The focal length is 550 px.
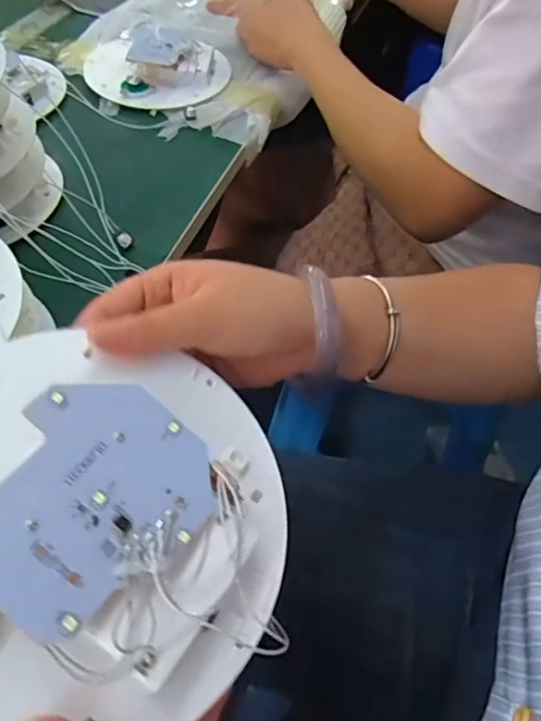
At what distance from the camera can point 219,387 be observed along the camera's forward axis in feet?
0.846

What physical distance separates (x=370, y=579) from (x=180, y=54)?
501mm

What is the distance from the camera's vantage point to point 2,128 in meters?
0.400

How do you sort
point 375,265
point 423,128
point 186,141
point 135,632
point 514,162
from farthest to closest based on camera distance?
1. point 375,265
2. point 186,141
3. point 423,128
4. point 514,162
5. point 135,632

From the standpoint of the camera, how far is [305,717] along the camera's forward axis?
0.381 meters

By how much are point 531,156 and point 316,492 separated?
28.1 cm

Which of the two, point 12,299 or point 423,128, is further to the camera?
point 423,128

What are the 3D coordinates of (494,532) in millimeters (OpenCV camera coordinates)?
(159, 119, 403)

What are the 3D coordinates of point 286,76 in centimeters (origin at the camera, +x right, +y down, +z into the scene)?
(1.7, -30.2, 55.9)

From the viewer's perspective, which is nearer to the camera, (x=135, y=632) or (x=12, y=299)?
(x=135, y=632)

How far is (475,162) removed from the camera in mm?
391

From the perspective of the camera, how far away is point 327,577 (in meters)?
0.390

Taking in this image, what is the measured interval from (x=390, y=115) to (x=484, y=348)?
9.14 inches

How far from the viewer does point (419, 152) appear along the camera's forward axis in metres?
0.419

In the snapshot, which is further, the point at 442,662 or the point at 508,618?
the point at 442,662

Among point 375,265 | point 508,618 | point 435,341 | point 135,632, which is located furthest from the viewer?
point 375,265

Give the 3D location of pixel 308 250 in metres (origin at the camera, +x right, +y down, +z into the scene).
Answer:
(0.046, -0.134, 0.655)

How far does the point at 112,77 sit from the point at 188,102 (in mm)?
80

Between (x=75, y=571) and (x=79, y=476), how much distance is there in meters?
0.030

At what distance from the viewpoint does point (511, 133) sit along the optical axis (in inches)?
14.61

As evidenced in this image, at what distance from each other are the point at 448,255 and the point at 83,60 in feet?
1.440

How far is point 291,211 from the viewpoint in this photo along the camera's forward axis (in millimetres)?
904

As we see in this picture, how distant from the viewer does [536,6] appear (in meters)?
0.325
